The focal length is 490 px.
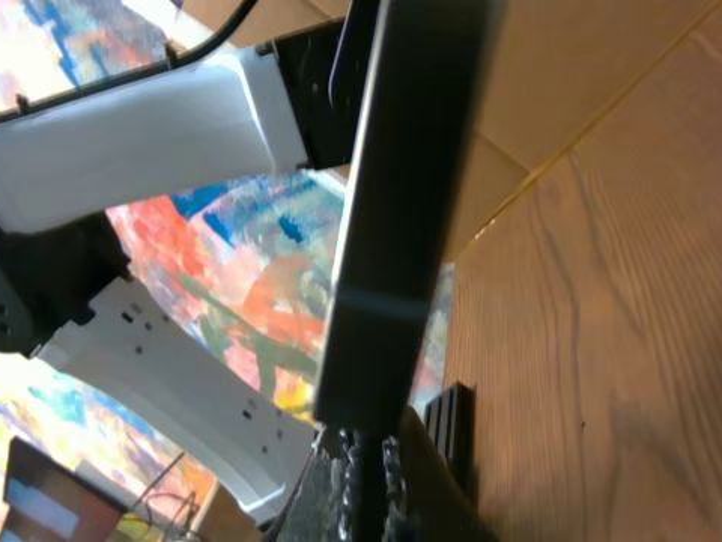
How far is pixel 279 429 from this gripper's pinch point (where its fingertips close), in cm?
27.8

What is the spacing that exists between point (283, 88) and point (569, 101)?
0.61 meters

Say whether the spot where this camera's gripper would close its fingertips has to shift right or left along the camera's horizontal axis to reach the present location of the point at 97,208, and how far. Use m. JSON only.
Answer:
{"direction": "left", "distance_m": 0.139}

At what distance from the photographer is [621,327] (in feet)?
1.34

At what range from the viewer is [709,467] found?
0.916ft

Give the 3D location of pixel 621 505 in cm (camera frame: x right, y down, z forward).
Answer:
(16.8, 15.1, 31.3)

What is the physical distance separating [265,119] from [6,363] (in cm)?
160.8

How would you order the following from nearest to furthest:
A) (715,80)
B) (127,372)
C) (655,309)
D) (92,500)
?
(127,372), (655,309), (715,80), (92,500)

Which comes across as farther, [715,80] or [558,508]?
[715,80]

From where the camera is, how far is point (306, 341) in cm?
109.6

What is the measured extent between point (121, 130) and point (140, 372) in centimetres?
15.6

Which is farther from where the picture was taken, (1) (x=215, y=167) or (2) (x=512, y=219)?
(2) (x=512, y=219)

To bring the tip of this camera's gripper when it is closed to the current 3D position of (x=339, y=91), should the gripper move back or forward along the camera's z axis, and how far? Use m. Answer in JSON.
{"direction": "forward", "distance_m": 0.089}

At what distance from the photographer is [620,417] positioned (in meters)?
0.35

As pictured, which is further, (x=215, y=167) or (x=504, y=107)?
(x=504, y=107)

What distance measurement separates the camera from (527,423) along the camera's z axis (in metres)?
0.44

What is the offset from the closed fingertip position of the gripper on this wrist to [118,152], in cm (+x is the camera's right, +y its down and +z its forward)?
(-11.8, -9.2, 14.0)

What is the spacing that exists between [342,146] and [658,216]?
37.6cm

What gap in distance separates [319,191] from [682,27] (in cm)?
57.7

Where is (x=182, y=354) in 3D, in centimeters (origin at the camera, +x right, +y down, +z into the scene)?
(-12.1, 5.7, 33.2)

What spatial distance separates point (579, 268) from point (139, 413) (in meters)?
0.43

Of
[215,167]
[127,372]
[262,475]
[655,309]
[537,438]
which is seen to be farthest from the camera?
[537,438]

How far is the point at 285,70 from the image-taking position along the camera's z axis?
200mm

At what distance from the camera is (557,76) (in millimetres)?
678

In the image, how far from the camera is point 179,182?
24.1 cm

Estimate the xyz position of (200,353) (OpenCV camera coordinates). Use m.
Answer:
(-0.113, 0.058, 0.344)

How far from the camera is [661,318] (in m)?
0.38
